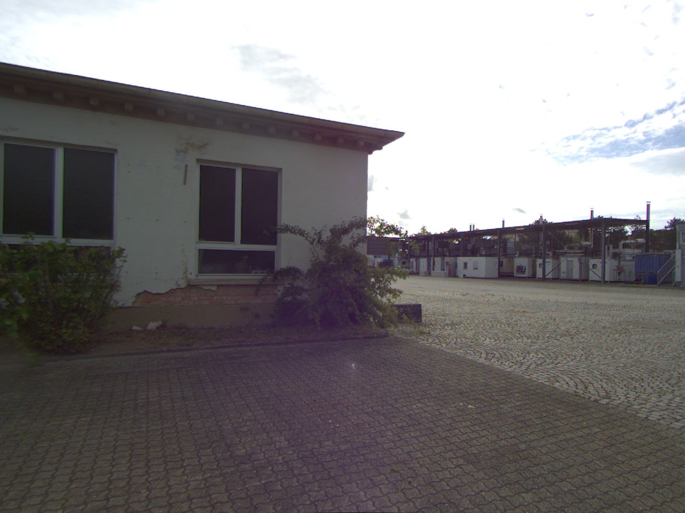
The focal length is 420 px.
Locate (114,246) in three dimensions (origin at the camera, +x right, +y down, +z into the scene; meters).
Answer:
(-3.59, -0.16, 6.82)

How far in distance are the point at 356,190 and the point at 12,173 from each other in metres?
9.90

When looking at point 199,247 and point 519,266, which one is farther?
point 519,266

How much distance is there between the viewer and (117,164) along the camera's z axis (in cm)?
759

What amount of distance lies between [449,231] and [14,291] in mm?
72810

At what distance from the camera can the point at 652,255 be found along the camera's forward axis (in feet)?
138

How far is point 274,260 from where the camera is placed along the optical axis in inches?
352

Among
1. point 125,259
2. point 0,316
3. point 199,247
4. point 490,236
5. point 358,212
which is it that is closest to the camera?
point 0,316

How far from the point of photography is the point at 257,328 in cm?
765

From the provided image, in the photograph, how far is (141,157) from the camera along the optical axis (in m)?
7.76

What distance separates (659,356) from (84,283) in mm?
8950

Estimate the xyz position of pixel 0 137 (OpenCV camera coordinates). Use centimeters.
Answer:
(-551, -184, 707)

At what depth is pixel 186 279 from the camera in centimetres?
801

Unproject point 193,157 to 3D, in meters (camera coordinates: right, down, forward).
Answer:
(-2.85, -1.83, 8.23)

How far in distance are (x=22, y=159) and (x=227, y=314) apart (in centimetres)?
854

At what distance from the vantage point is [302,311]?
28.7 ft

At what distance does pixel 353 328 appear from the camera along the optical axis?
8.04 m

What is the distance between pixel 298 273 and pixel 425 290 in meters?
15.0

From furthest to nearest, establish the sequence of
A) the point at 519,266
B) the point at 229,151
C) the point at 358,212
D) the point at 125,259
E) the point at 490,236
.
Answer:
the point at 490,236
the point at 519,266
the point at 358,212
the point at 229,151
the point at 125,259

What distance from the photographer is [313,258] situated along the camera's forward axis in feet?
26.7

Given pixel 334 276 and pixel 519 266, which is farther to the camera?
pixel 519 266

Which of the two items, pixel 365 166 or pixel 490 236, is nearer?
pixel 365 166

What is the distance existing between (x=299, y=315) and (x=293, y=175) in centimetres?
284
